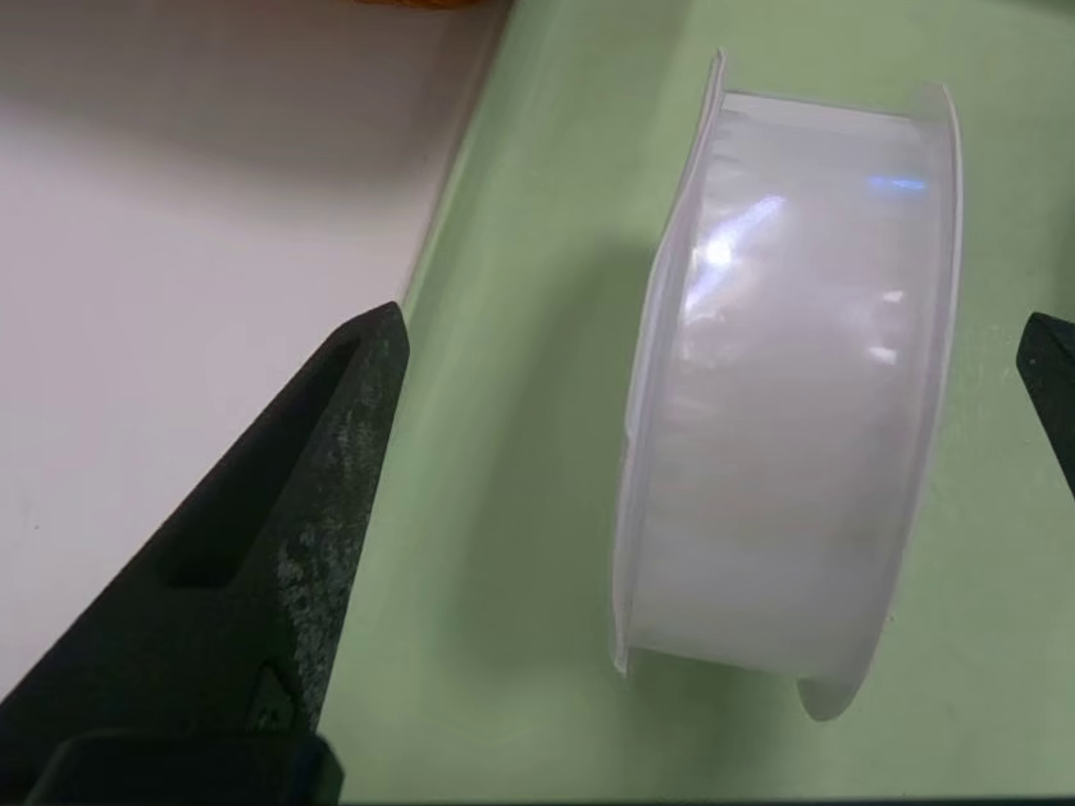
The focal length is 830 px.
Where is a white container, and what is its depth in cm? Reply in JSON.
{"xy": [792, 405], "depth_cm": 9.8}
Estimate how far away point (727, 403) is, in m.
0.098
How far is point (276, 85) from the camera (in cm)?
22.1
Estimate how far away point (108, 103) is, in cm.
22.1
